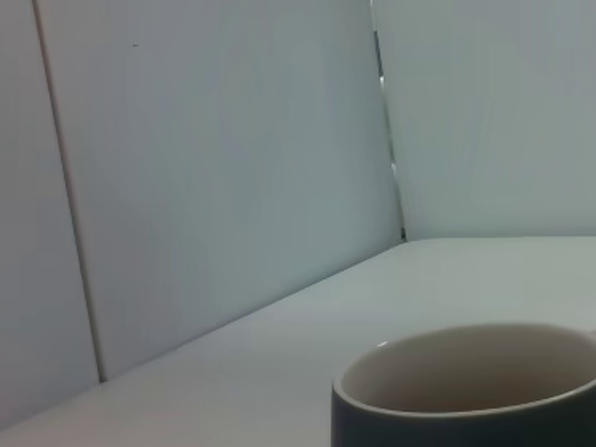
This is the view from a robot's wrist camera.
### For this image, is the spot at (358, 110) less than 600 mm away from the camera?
Nope

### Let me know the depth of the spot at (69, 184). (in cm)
61.1 cm

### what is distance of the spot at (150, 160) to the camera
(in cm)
66.9 cm

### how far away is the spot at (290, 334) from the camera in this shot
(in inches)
26.7 in

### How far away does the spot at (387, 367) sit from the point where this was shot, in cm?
29.9 cm

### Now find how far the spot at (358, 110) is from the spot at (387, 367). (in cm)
60.7 cm

